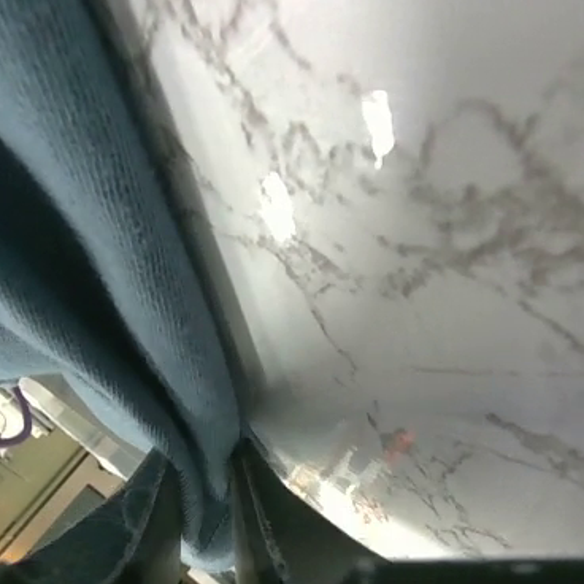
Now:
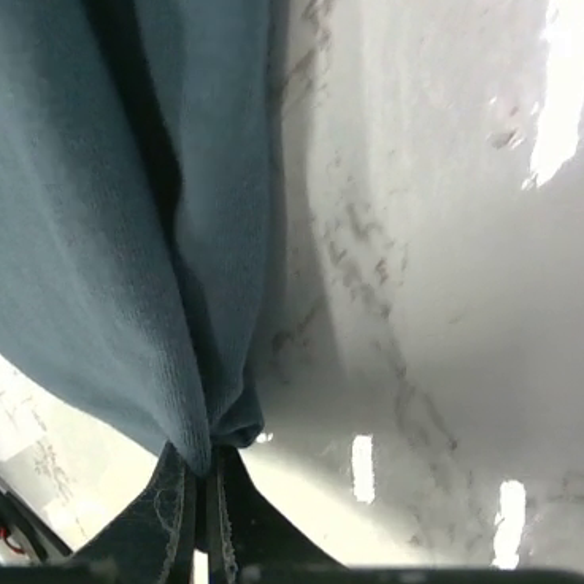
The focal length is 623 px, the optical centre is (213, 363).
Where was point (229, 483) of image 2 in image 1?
on the gripper
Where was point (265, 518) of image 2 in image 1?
on the gripper
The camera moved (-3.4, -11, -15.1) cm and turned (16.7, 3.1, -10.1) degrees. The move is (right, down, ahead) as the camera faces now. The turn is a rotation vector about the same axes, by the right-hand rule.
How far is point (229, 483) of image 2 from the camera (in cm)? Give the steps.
Same point in image 1: it moves with the camera, so can't triangulate
Estimated depth ~ 11.0 cm
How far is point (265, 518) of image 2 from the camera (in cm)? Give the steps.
Same point in image 1: it moves with the camera, so can't triangulate
Estimated depth ~ 9.4 cm
